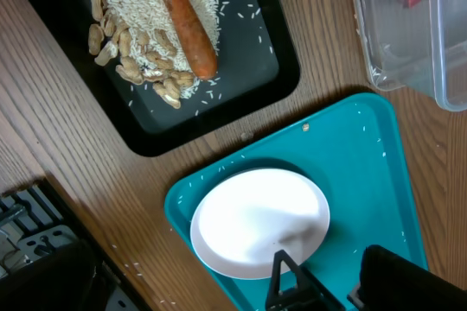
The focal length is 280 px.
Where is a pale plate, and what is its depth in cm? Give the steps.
Position in the image: (260, 215)
Opposite edges: (195, 251), (323, 195)
Span in pixels = √((323 − 195)² + (251 − 195)²) = 140 px
Real span ≈ 18.5 cm
Depth = focal length × real span / span in pixels = 280 × 18.5 / 140 = 37.0 cm
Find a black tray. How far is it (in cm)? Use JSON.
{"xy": [259, 72], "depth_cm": 29.9}
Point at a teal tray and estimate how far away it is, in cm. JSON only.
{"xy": [345, 154], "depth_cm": 35.7}
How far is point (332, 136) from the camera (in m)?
0.34
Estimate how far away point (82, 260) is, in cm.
8.9
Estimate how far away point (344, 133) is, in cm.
34.3
